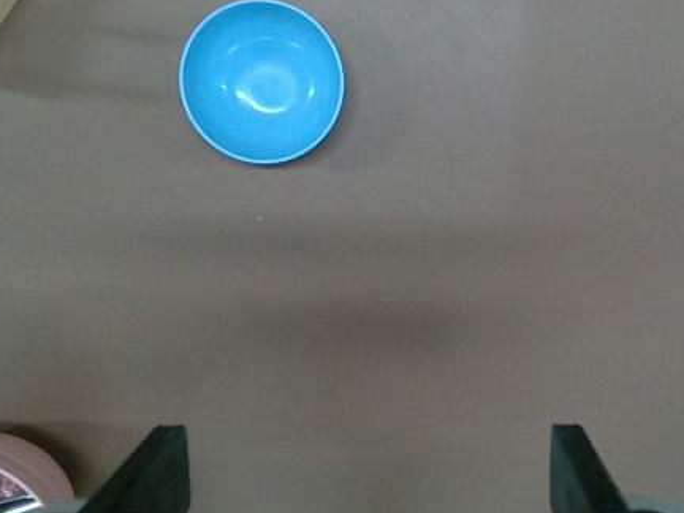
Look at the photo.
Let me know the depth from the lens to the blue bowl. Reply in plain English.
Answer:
The distance between the camera and the blue bowl comes out to 54.6 centimeters.
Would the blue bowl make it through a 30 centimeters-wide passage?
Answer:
yes
